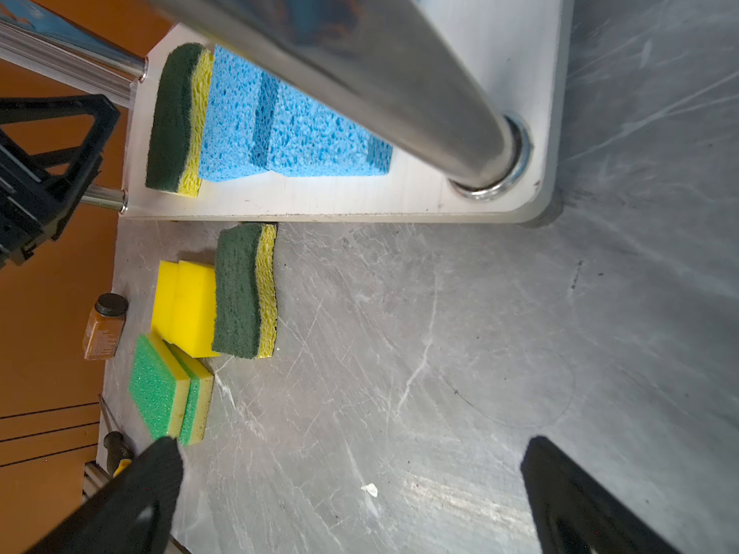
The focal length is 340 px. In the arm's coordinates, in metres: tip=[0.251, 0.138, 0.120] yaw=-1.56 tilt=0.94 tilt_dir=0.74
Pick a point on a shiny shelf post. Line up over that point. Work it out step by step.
Shiny shelf post: pixel (381, 73)
Where the gripper would land: (495, 394)
Gap right in the picture ≈ 0.032 m, after correcting for the viewing angle (in raw pixels, the point is left of the landing spot)
Gap up in the picture ≈ 0.082 m
Picture right, in the arm's axes = (cos(yaw), sin(yaw)) = (cos(-1.56), sin(-1.56)) = (0.011, -1.000)
Picture up, in the arm's axes = (-sin(yaw), cos(yaw)) = (1.000, 0.011)
Move = gap right × picture right + gap up × picture up = 0.032 × (0.011, -1.000) + 0.082 × (1.000, 0.011) = (0.082, -0.031) m
Target = tip + move = (0.251, 0.138) + (0.082, -0.031) = (0.333, 0.107) m
Length of the move = √(0.082² + (-0.031)²) = 0.088 m
Lined up before moving (within 0.02 m)? 0.088 ≥ 0.02, so no
